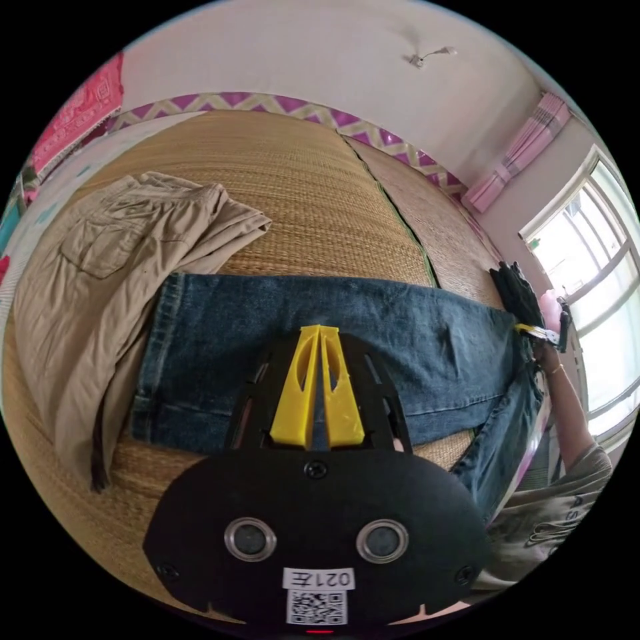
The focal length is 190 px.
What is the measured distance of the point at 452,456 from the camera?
22.2 centimetres

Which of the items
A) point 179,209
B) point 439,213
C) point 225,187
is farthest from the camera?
point 439,213

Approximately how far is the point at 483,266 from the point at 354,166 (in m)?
0.76

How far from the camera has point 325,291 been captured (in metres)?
0.23

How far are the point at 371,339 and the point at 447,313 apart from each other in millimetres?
213

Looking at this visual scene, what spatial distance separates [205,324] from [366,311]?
0.626ft

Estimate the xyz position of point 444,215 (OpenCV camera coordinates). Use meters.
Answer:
(0.670, -0.606, 0.793)

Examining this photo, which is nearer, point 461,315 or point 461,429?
point 461,429

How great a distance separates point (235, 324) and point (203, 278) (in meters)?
0.06

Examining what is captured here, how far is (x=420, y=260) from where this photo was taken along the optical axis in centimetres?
39.2

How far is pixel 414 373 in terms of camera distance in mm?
239

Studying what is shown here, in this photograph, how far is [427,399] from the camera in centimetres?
22.9

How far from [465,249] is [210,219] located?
961 mm

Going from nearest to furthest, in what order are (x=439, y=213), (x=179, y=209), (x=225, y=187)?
(x=179, y=209)
(x=225, y=187)
(x=439, y=213)

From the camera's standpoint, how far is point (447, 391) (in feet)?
0.82

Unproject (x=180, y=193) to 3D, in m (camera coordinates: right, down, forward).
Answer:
(-0.219, -0.205, 0.195)

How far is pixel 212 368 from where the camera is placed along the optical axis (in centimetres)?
15.3

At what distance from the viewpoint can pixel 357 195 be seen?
0.43m

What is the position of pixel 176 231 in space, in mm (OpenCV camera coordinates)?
(-171, -112, 163)

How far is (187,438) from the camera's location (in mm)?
121

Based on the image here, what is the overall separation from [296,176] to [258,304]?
15.73 inches

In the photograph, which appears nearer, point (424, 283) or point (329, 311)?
point (329, 311)

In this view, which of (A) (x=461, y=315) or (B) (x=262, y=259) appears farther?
(A) (x=461, y=315)
